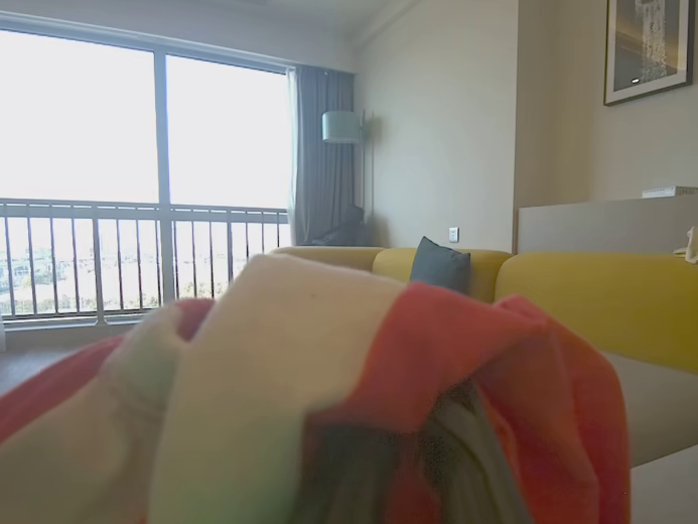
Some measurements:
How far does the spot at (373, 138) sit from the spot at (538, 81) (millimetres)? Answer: ~1414 millimetres
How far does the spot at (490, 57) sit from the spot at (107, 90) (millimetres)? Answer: ~2371 millimetres
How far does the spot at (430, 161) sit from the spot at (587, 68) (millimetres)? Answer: ~981 millimetres
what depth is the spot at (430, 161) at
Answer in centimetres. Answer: ~286 centimetres
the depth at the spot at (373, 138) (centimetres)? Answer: ~349 centimetres
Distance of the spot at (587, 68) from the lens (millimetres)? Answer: ~2168 millimetres
